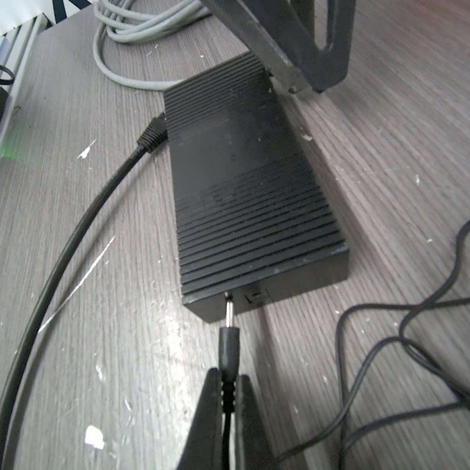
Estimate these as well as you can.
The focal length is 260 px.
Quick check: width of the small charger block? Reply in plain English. Maybe 6cm.
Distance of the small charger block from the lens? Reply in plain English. About 10cm from the camera.
